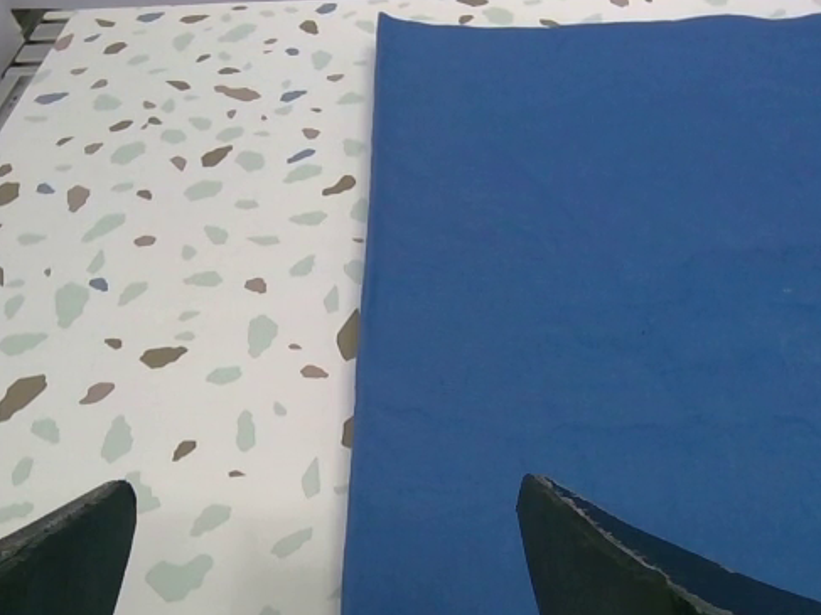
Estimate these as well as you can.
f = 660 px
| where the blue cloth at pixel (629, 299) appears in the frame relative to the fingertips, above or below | above |
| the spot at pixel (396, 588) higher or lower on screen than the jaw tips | lower |
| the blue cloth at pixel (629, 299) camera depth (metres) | 0.27 |
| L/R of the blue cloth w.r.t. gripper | right |
